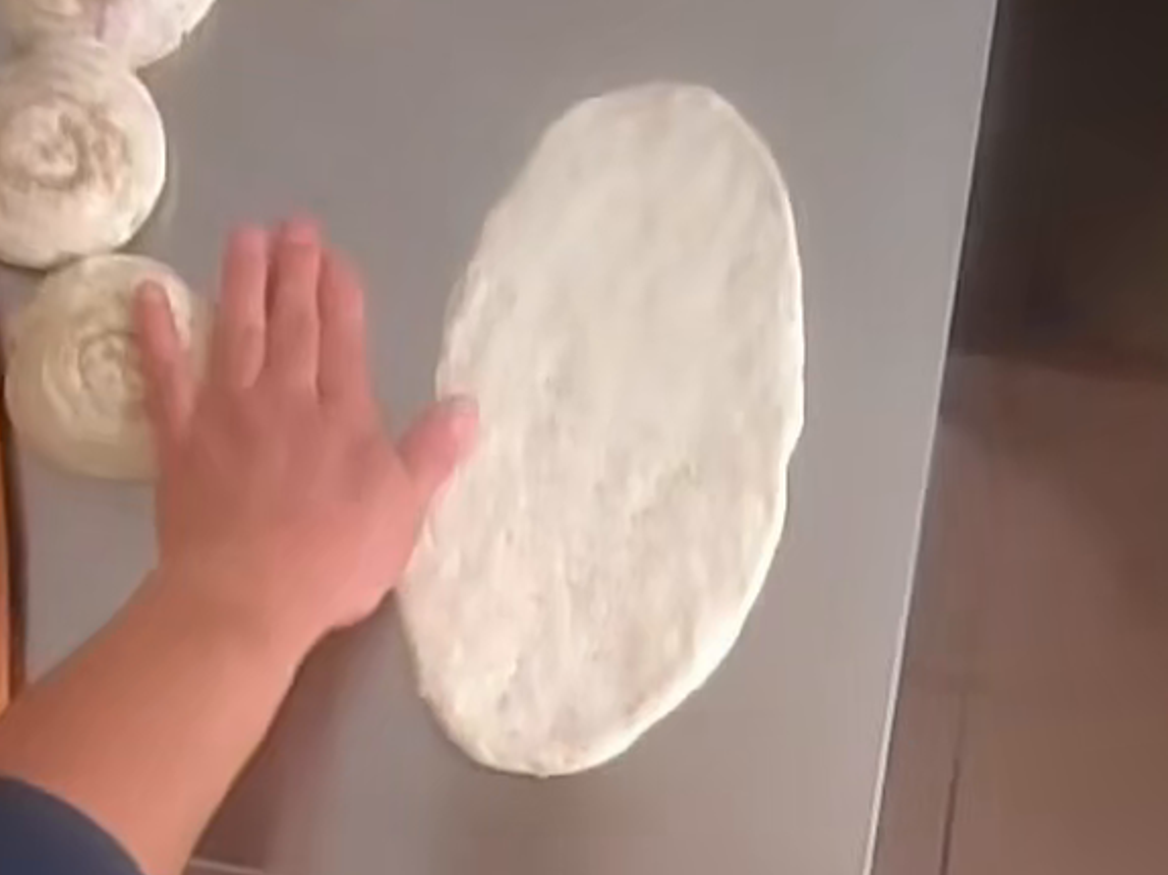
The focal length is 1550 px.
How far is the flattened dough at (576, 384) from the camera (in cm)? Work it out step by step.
Edge pixels: (676, 82), (549, 776)
Actual size ≈ 28.6 cm
Apparent size = sqrt((676 - 549)^2 + (776 - 82)^2) = 706 px
Depth = focal length * actual size / apparent size = 1550 * 28.6 / 706 = 62.8 cm
